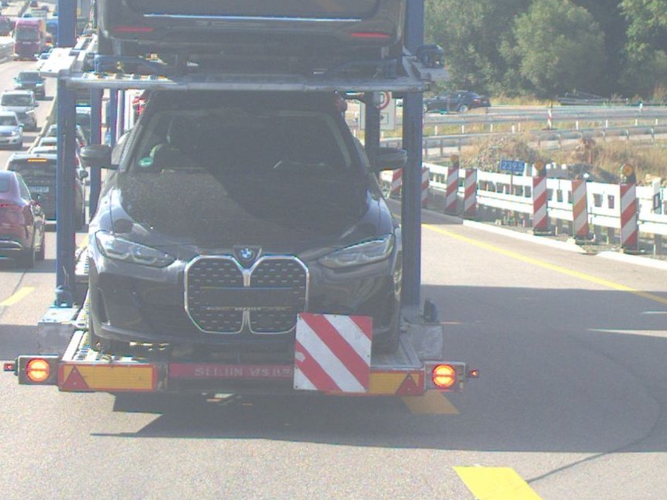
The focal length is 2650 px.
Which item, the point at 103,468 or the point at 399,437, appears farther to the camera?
the point at 399,437

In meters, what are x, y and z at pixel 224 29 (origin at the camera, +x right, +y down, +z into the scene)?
(-0.63, -1.26, 15.25)

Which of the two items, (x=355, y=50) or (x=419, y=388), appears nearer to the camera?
(x=419, y=388)

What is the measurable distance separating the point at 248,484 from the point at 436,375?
7.60 ft

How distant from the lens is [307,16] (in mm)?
15308

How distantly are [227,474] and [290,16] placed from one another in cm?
328

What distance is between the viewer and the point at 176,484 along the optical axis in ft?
41.4

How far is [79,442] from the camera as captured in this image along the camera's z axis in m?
14.4

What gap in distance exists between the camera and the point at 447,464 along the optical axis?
46.4ft

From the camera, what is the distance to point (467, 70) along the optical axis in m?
15.8

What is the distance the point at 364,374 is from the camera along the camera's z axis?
1470 centimetres

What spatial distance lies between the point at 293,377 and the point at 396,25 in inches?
83.7

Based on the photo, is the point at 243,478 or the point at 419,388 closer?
the point at 243,478

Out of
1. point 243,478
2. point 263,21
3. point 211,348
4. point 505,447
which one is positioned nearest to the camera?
point 243,478

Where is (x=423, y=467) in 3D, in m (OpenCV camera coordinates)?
(0.46, 1.10, 13.59)

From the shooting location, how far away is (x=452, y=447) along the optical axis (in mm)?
14573

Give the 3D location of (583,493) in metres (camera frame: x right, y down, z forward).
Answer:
(1.17, 1.14, 12.55)

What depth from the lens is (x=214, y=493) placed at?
12.3 metres

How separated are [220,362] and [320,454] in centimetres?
224

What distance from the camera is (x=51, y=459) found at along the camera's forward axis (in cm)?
1361

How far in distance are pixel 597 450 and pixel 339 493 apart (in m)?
2.46

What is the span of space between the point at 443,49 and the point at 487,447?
4.54m

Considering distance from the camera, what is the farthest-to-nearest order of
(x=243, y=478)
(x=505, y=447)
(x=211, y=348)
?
1. (x=211, y=348)
2. (x=505, y=447)
3. (x=243, y=478)
